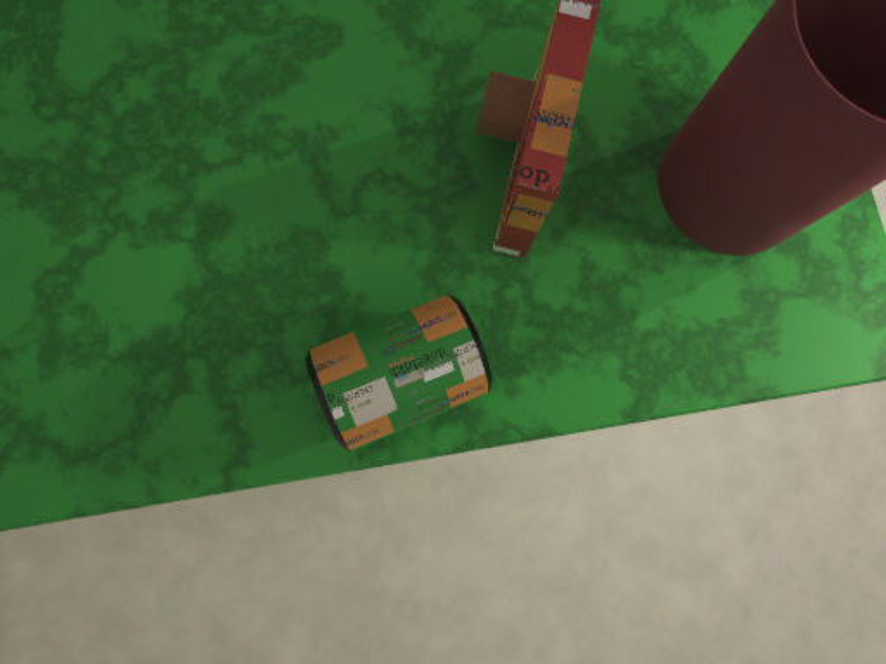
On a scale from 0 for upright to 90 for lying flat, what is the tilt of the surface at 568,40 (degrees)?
90 degrees
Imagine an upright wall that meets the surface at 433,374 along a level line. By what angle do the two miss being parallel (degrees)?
66 degrees
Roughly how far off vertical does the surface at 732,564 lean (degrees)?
90 degrees
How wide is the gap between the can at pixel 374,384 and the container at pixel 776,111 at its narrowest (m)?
0.191 metres
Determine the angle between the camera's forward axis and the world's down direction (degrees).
13 degrees
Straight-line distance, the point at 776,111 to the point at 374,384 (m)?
0.282 metres
